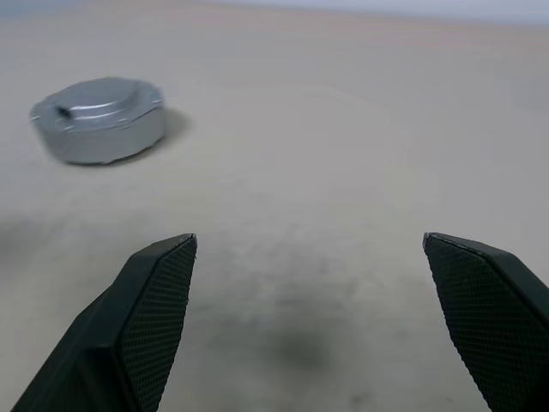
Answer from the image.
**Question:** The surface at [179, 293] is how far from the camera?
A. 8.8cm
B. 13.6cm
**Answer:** A

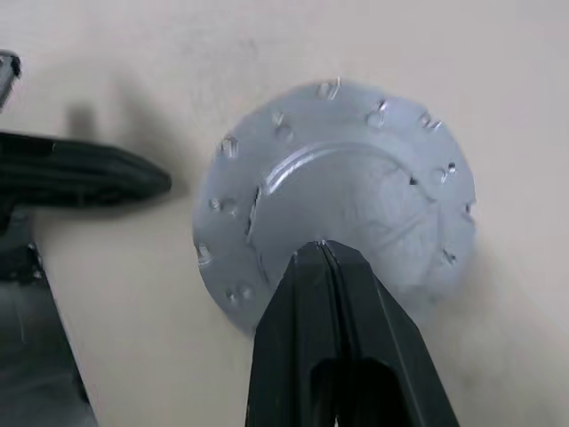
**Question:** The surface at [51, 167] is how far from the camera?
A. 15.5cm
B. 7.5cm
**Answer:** A

